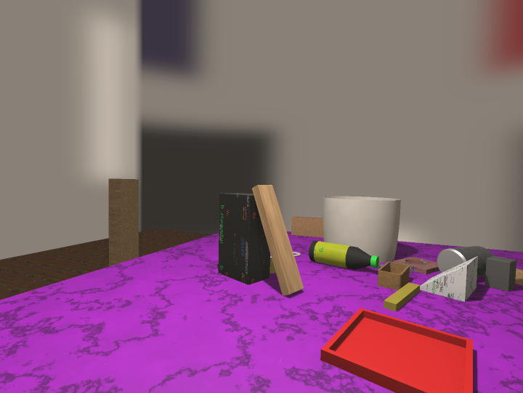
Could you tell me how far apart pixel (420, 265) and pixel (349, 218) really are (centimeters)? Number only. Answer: 21.6
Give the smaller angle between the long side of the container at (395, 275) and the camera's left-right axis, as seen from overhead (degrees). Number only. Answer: 52
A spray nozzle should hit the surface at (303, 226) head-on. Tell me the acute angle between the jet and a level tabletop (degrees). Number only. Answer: 0
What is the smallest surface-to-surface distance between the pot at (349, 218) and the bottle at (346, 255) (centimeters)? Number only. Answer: 3.4
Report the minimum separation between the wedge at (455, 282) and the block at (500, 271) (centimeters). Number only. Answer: 3.2
